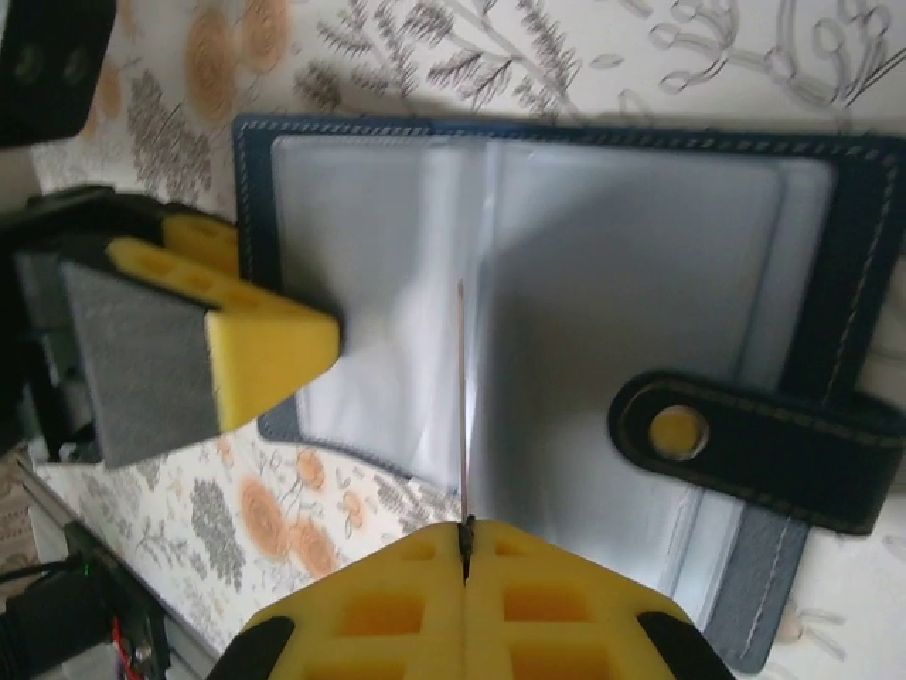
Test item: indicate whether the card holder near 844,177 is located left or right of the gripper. right
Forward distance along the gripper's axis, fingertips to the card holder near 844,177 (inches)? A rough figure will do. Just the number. 1
